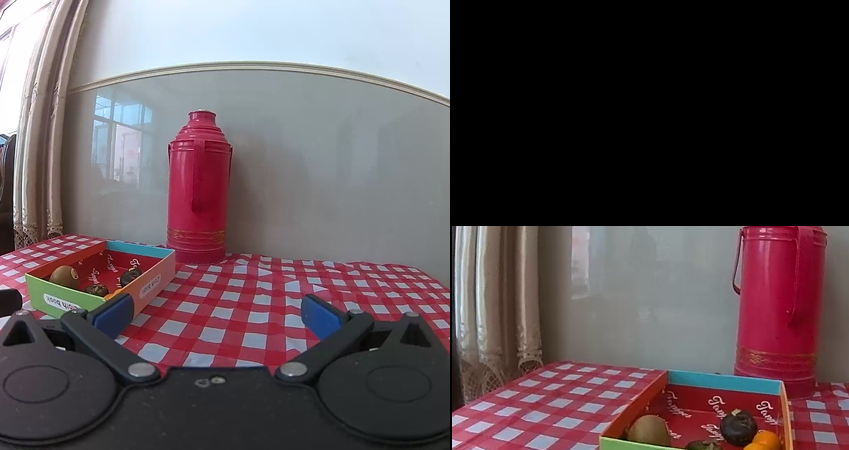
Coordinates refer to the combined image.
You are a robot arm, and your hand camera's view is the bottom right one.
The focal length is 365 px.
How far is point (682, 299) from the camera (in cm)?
74.0
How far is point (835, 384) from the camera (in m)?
0.670
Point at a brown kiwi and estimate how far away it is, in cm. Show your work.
Position in the image: (649, 428)
Edge pixels: (631, 426), (669, 432)
Span in pixels = sqrt((669 - 631)**2 + (432 - 426)**2) = 38 px
Physical span ~ 3.7 cm
Depth = focal length * physical span / span in pixels = 365 * 3.7 / 38 = 35.5 cm
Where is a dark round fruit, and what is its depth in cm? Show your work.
Position in the image: (738, 427)
Edge pixels: (725, 439), (752, 416)
Span in pixels = sqrt((752 - 725)**2 + (439 - 416)**2) = 35 px
Physical span ~ 4.3 cm
Depth = focal length * physical span / span in pixels = 365 * 4.3 / 35 = 44.8 cm
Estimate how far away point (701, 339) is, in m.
0.754
